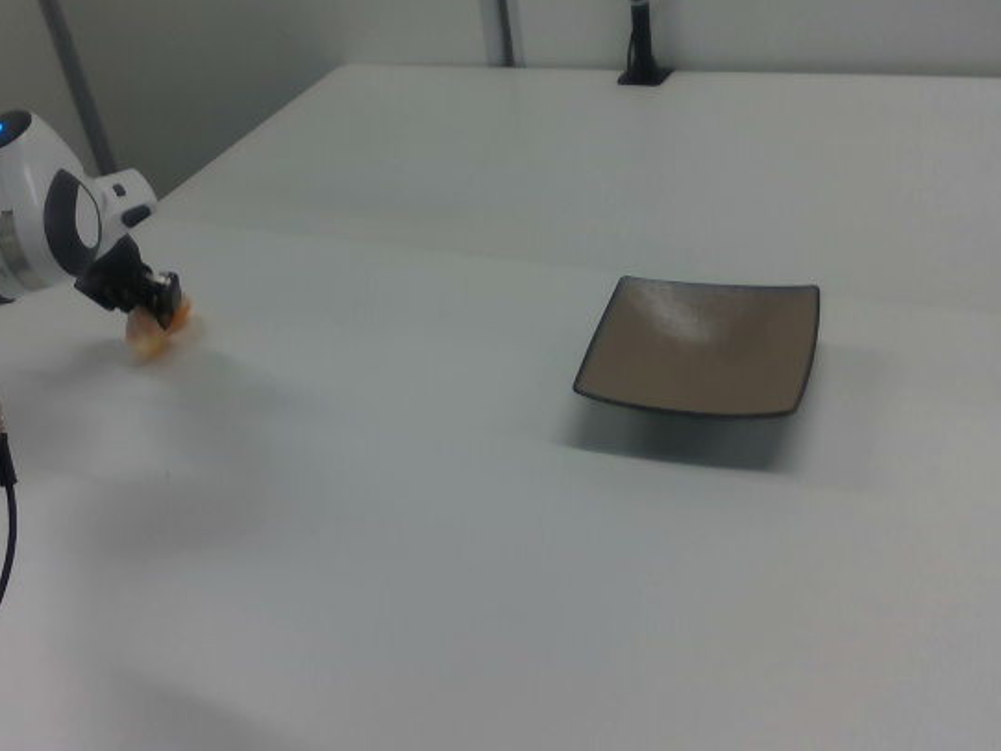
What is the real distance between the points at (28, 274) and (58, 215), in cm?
6.5
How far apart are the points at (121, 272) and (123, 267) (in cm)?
0.7
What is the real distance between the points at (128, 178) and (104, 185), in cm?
2.8
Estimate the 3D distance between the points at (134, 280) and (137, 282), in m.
0.005
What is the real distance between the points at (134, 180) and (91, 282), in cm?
12.6
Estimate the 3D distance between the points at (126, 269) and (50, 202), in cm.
19.1
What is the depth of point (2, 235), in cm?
108.3
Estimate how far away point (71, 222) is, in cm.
109.5
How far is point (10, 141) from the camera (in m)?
1.100
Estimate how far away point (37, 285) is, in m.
1.110
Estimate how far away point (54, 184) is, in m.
1.114
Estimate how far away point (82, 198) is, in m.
1.127
